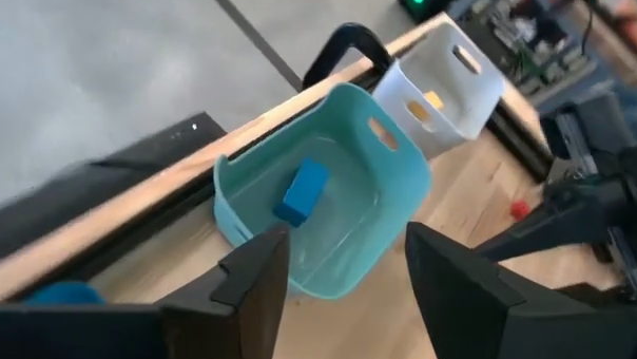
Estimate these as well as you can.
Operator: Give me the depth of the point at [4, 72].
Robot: Approx. 1.073 m
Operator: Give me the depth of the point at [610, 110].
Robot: Approx. 0.219 m
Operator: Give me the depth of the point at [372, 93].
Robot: Approx. 0.480 m
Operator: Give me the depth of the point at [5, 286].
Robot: Approx. 0.233 m
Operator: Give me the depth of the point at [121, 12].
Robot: Approx. 1.345 m
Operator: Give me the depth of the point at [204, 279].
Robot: Approx. 0.068 m
